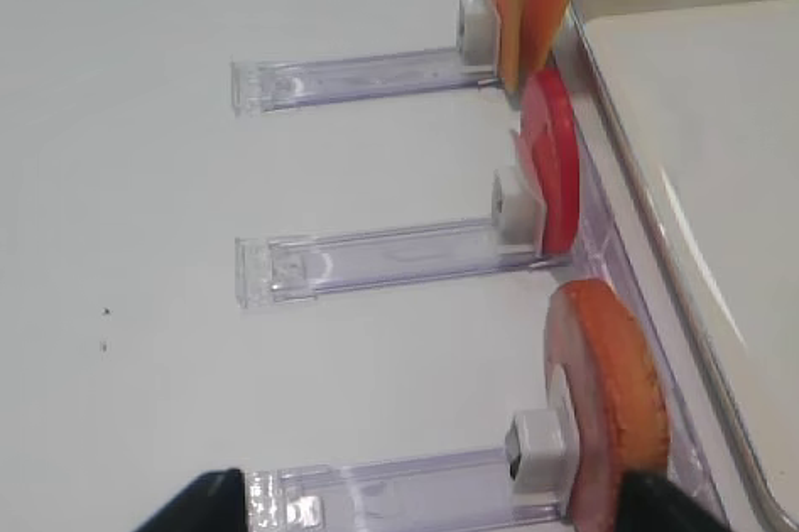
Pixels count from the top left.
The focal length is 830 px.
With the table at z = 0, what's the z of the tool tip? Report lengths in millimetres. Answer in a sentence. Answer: The fingertips are 200 millimetres off the table.
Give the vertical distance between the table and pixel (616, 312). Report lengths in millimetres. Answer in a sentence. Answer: Measured up from the table, pixel (616, 312) is at 96 millimetres.
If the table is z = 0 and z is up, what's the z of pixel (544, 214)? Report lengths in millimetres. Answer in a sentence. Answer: Measured up from the table, pixel (544, 214) is at 38 millimetres.
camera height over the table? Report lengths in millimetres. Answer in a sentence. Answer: The lens's height over the table is 314 millimetres.
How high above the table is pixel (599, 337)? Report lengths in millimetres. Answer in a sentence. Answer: Pixel (599, 337) is 96 millimetres above the table.
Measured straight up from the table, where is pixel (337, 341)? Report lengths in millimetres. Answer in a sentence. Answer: Measured up from the table, pixel (337, 341) is at 0 millimetres.
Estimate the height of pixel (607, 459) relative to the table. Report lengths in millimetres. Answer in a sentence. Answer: Pixel (607, 459) is 80 millimetres above the table.
